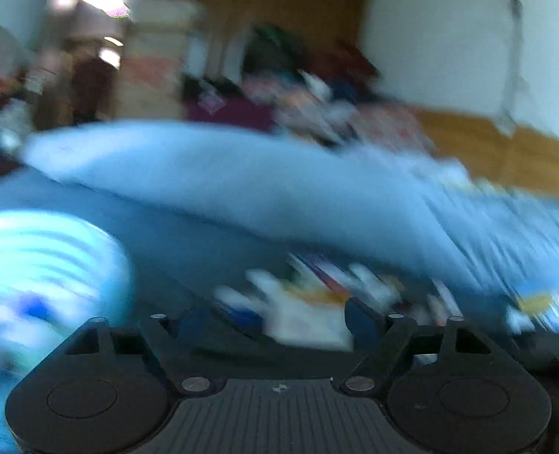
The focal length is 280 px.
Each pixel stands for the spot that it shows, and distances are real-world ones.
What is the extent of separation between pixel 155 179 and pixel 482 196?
37.05 inches

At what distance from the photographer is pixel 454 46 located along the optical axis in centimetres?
110.6

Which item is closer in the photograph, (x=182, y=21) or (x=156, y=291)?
(x=156, y=291)

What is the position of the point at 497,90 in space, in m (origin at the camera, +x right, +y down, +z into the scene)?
(1.041, -0.663, 0.904)

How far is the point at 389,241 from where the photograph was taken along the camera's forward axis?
57.3 centimetres

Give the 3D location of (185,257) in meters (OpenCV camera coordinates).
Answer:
(-0.171, 0.054, 0.484)

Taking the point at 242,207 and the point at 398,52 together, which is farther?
the point at 398,52

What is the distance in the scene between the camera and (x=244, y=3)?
1.59 metres

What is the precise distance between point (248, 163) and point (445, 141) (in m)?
1.14

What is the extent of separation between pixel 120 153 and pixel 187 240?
0.992ft

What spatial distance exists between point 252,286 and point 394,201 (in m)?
0.37

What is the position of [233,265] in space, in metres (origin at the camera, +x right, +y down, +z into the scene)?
(-0.083, 0.069, 0.492)

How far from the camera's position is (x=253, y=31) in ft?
5.07

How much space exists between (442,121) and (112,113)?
1.91 meters

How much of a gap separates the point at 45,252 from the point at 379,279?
56.5cm

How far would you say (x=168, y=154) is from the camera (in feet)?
2.00

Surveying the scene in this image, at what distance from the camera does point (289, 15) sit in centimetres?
171.2

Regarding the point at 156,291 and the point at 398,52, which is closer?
the point at 156,291

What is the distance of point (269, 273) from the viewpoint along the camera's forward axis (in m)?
0.49

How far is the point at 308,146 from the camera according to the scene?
704mm

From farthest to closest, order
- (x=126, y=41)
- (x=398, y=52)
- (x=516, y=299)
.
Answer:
(x=398, y=52) → (x=126, y=41) → (x=516, y=299)

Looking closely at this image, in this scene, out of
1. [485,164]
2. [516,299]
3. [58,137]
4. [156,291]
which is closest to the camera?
[156,291]

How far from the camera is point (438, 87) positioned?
1269mm
